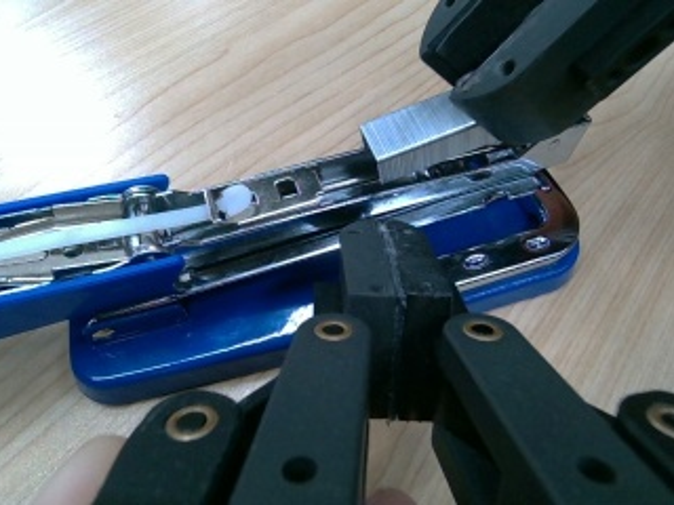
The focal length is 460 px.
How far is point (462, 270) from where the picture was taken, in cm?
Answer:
11.1 cm
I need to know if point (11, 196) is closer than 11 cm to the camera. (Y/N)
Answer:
N
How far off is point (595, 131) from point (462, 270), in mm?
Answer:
96 mm
